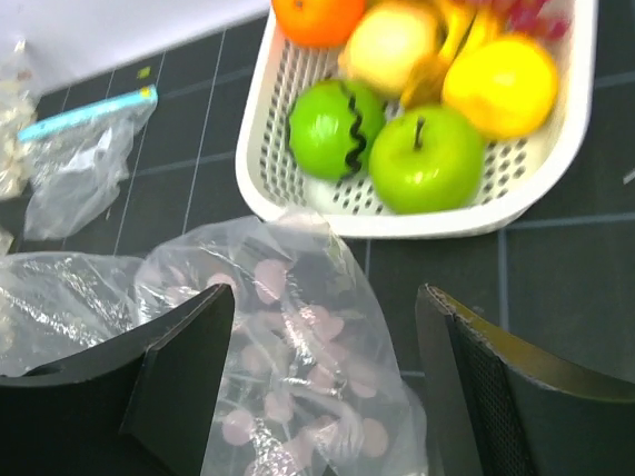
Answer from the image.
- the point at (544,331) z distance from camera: 27.9 centimeters
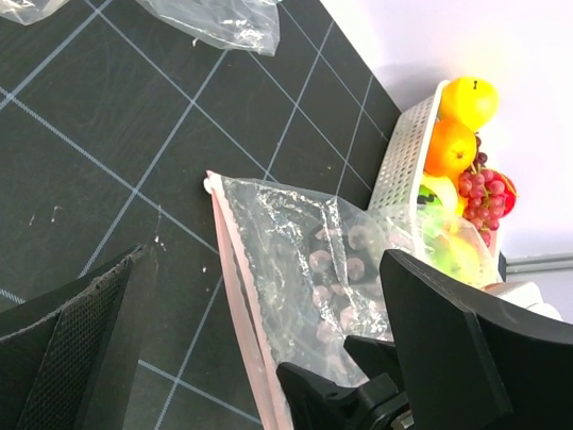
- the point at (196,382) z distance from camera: 32.7 centimeters
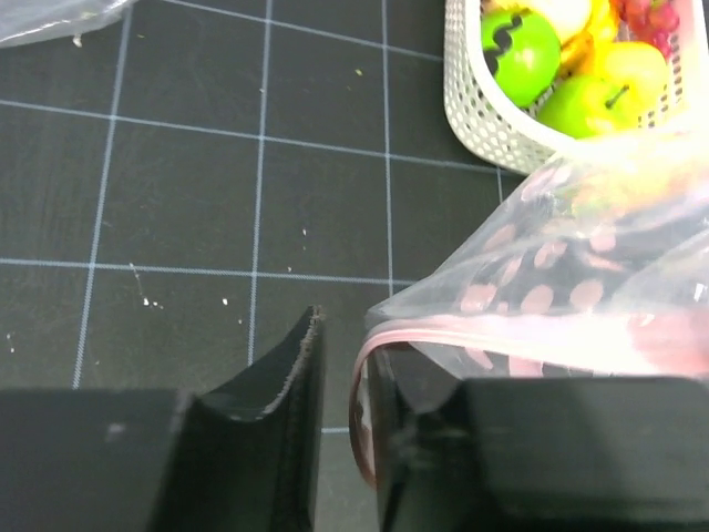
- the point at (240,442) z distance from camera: 4.6 centimeters
